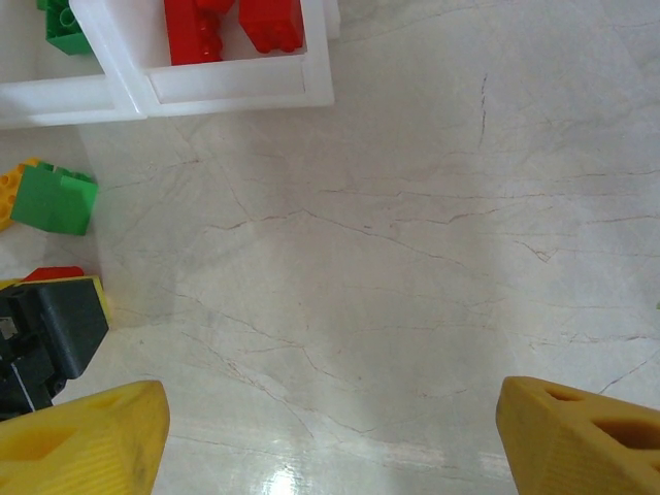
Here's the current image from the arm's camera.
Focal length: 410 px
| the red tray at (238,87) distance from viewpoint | 23 cm |
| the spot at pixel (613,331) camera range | 22 cm |
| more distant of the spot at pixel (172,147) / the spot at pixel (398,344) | The spot at pixel (172,147) |
